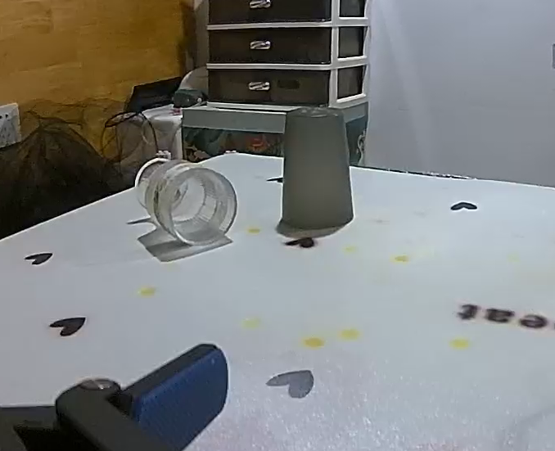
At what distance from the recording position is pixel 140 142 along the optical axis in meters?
1.397

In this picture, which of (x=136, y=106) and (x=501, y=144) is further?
(x=136, y=106)

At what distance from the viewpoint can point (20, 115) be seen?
1.253m

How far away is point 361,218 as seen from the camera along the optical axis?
2.090 feet

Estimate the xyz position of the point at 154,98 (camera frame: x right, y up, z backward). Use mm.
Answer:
(-328, 320, -1549)

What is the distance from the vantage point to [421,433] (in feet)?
1.008

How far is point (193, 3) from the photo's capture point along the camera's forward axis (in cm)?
165.3

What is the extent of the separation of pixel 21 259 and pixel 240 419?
0.354 metres

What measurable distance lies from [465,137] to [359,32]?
0.346 meters

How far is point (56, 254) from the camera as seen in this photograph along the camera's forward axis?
59.3cm

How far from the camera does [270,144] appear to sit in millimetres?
1266

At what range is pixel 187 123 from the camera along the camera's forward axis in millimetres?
1380

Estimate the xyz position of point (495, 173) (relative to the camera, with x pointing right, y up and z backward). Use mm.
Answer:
(490, 117, -1318)

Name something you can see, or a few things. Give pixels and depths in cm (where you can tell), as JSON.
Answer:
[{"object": "glass cup", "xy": [187, 201]}, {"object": "tabletop", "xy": [417, 326], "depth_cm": 41.6}, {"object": "grey cup", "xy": [316, 167], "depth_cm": 61.1}]

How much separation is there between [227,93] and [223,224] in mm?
843

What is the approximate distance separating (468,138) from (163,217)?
941mm

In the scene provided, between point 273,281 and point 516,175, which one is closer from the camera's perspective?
point 273,281

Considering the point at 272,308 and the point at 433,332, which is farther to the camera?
the point at 272,308
